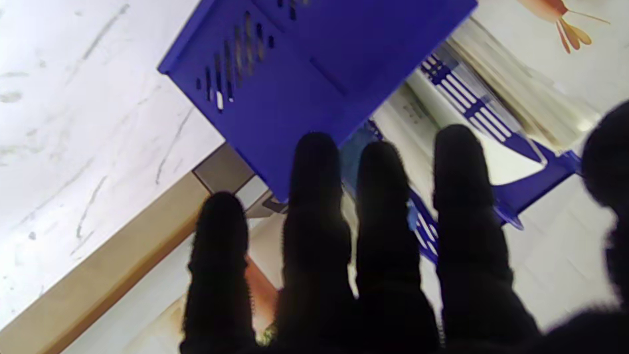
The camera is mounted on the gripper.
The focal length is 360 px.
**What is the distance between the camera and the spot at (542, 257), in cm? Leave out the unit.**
57.1

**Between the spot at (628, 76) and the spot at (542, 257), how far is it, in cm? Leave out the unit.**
29.6

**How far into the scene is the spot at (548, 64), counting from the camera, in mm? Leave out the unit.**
503

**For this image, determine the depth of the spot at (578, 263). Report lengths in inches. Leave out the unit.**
22.2

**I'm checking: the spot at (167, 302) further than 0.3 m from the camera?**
yes

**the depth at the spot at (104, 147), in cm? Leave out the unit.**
31.0

